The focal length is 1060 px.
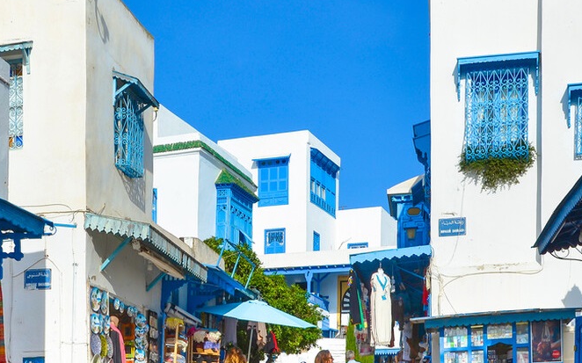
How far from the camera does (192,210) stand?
112ft

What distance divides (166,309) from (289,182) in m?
26.6

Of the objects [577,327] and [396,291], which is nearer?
[577,327]

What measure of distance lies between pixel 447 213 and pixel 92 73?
7622mm

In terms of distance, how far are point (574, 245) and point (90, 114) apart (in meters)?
7.57

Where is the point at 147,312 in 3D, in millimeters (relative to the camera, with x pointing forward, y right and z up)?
(18523, -2518, -2294)

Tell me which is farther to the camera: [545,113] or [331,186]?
[331,186]

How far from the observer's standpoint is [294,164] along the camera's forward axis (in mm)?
45729

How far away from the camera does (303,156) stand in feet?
150

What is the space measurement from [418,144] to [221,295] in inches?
227

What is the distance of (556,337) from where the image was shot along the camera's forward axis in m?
17.0

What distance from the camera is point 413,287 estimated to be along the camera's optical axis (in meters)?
24.0

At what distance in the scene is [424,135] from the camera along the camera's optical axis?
2414 cm

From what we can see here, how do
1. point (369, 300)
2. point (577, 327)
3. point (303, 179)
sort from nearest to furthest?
point (577, 327) < point (369, 300) < point (303, 179)

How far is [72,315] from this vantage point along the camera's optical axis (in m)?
15.5

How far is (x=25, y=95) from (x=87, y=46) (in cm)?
127

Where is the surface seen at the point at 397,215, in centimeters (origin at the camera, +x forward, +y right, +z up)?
(3071, 309, -99)

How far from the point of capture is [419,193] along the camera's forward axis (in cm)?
2712

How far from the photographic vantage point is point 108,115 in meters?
17.3

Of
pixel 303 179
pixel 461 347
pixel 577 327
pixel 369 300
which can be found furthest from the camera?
pixel 303 179

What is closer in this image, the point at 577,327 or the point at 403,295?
the point at 577,327

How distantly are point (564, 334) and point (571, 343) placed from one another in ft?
0.59

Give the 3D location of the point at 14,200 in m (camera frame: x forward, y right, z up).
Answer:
(16.37, -4.29, -0.30)
